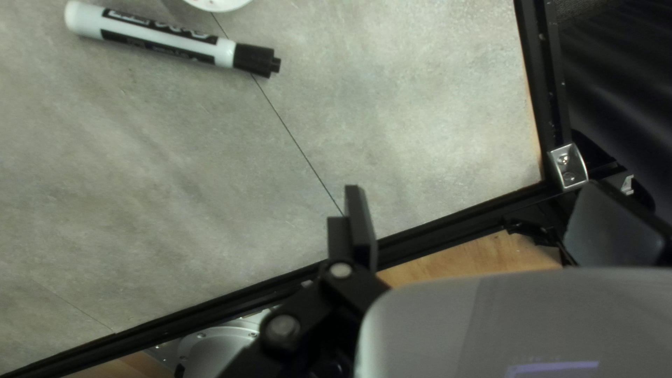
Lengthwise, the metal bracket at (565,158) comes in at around 0.03 m.
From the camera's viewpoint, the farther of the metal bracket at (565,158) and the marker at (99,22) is the metal bracket.
